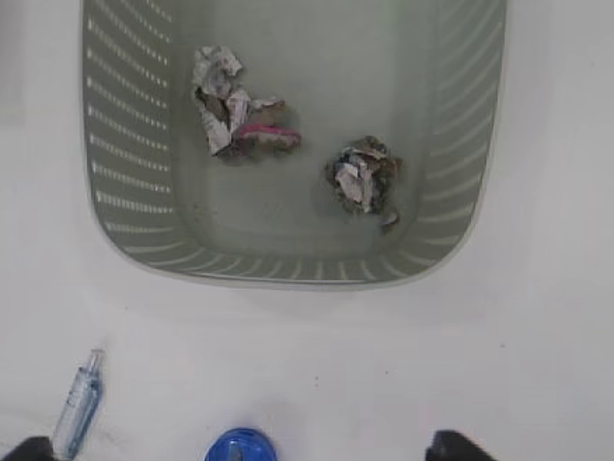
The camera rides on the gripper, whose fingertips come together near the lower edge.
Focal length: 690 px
**Operator check: the grey-green perforated plastic basket seen at <400, 70> left or right of TCP?**
right

**Along the gripper frame's vertical axis, how far is the grey-green perforated plastic basket seen at <400, 70> from where the gripper points (mm)? Number only. Positive means up.**
40

**If the gripper moves 600 millimeters in the direction it points, is it still short of the grey-green perforated plastic basket seen at <400, 70>, or not?**
No

